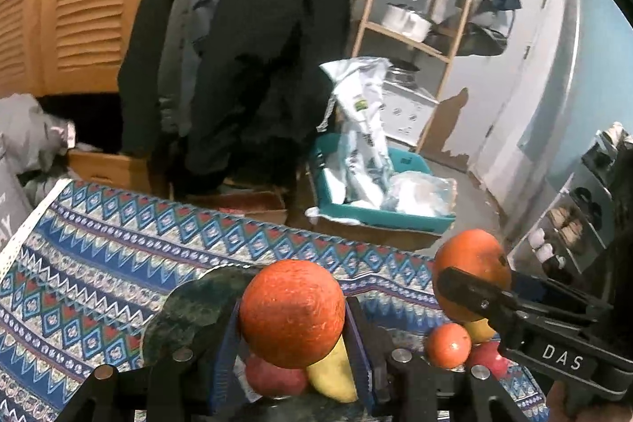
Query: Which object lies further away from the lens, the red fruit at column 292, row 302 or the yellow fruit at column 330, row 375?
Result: the yellow fruit
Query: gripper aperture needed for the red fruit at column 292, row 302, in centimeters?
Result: 4cm
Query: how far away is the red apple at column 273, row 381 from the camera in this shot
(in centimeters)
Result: 23cm
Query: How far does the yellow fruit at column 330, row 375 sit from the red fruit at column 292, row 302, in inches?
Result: 7in
